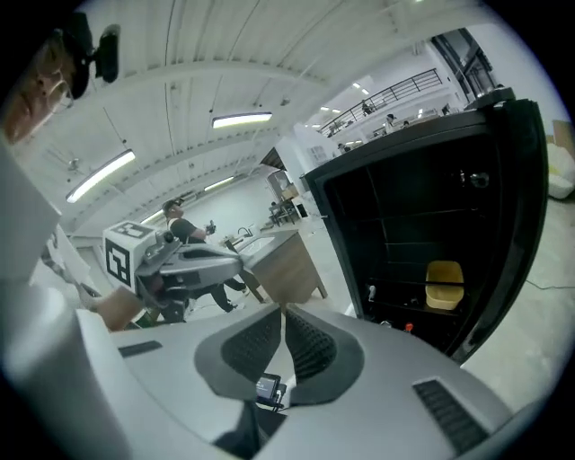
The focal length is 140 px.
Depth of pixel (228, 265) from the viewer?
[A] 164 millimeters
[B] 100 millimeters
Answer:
A
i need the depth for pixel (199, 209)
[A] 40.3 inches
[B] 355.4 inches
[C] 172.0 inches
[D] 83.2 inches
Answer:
C
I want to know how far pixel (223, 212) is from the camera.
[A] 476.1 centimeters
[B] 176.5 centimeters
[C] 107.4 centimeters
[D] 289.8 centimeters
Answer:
A
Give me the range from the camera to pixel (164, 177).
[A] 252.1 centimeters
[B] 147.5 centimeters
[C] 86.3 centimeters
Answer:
A
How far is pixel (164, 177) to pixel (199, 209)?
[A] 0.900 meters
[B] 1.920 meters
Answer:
B
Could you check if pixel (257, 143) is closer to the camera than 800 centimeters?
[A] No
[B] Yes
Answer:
B
